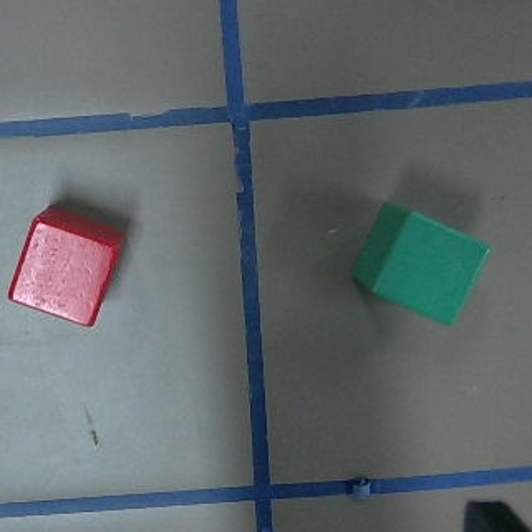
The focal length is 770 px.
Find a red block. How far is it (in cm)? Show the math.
Location: (68, 259)
Opposite edges: (24, 250), (110, 281)
Size in pixels = √((110 − 24)² + (281 − 250)²) = 91 px
Physical size ≈ 4.8 cm
Distance = focal length × physical size ÷ size in pixels = 770 × 4.8 ÷ 91 = 40.6 cm
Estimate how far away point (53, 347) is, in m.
0.467
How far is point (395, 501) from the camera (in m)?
0.484
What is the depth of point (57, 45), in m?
0.437
